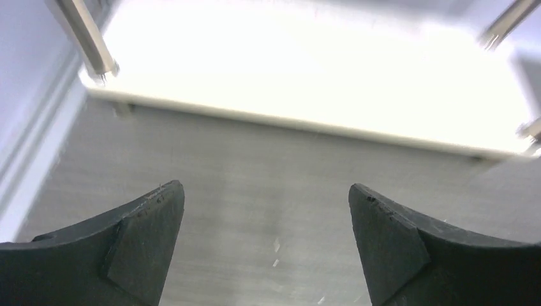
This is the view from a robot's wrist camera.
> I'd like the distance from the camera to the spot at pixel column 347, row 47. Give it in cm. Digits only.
33.4
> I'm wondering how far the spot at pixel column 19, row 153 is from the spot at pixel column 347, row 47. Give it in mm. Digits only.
393
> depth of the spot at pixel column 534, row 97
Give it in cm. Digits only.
43.5
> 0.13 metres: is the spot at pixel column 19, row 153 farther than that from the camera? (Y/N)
Y
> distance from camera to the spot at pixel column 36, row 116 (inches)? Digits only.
12.8
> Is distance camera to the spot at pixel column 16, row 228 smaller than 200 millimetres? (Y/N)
N
